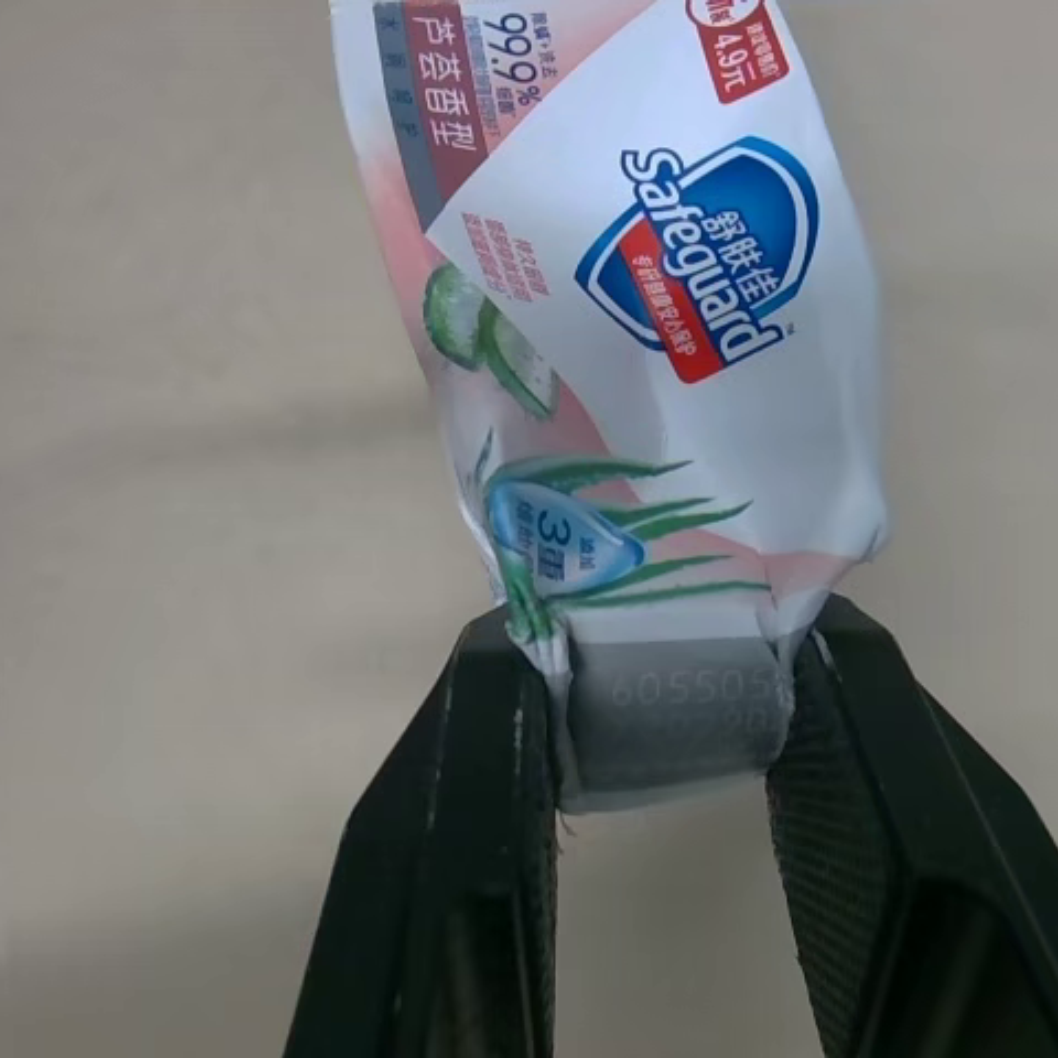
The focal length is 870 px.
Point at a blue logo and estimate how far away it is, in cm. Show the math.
Pixel: (697, 265)
Opposite edges: (621, 219), (799, 289)
Apparent size = sqrt((799 - 621)**2 + (289 - 219)**2) = 191 px
Physical size ~ 2.2 cm
Distance = focal length * physical size / apparent size = 870 * 2.2 / 191 = 10.0 cm
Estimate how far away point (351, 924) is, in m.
0.060
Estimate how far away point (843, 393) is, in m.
0.093
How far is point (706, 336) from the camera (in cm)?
9.3
